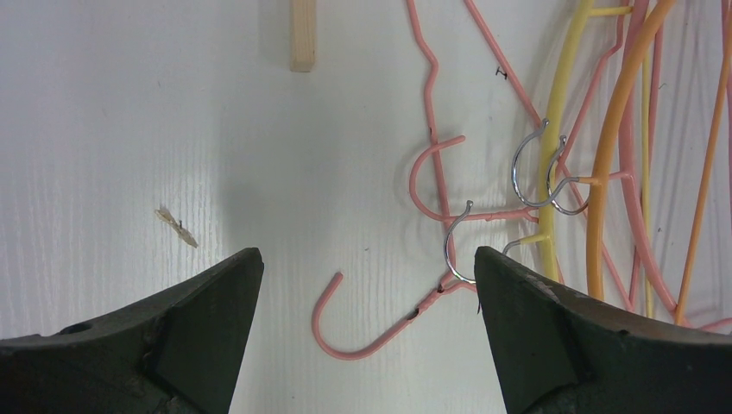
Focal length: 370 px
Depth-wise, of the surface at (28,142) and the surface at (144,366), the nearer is the surface at (144,366).
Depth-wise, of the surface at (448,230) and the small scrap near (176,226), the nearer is the small scrap near (176,226).
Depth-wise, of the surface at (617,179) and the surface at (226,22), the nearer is the surface at (226,22).
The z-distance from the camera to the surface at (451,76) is 25.7cm.
